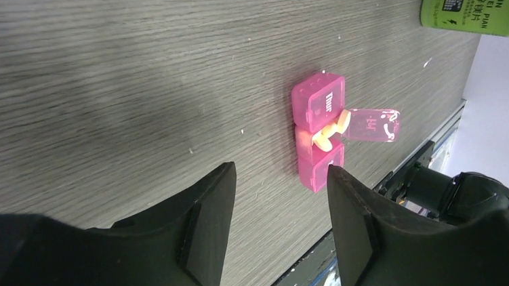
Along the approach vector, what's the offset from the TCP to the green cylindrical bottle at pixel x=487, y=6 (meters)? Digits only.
0.177
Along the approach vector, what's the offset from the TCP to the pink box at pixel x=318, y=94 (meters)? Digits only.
0.054
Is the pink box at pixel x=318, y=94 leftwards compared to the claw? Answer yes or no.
No.
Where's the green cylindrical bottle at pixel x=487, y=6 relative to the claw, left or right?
right
